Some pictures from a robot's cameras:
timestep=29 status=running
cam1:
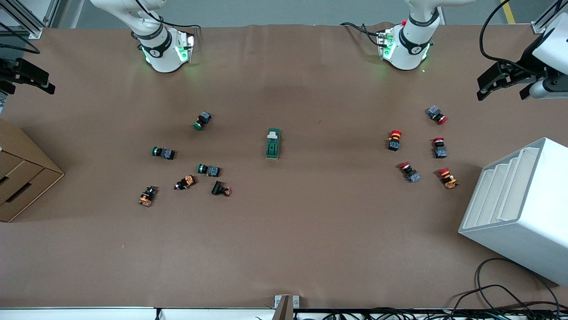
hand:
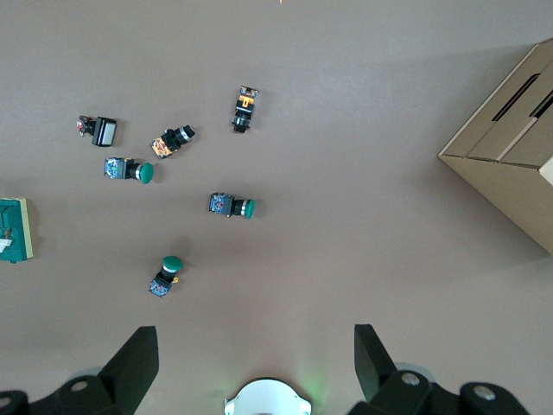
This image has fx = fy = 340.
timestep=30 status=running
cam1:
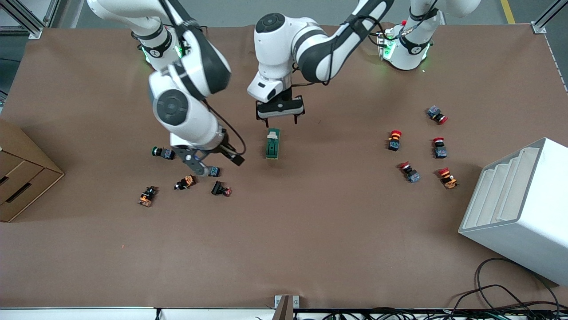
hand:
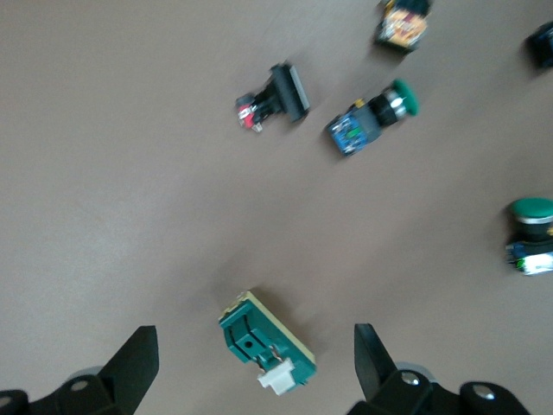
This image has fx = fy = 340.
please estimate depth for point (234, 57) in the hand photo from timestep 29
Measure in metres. 0.578 m.
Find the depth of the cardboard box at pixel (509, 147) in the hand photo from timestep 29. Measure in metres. 0.434 m.
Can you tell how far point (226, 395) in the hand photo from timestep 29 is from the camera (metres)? 0.728 m.
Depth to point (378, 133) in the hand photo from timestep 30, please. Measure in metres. 0.299 m.
